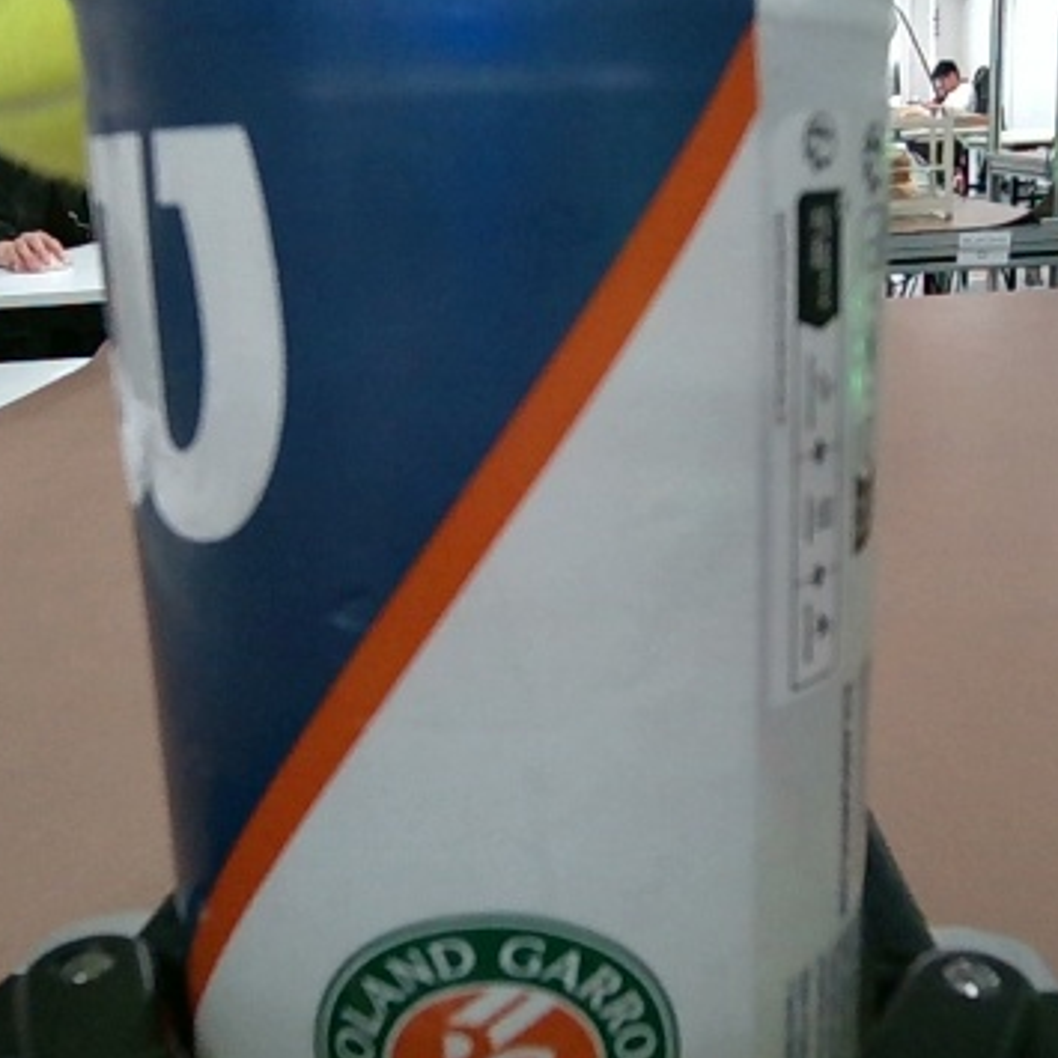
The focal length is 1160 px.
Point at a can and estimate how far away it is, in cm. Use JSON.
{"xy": [487, 105], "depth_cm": 7.4}
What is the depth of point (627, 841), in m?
0.086
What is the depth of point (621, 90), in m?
0.075
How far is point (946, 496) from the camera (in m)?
0.584
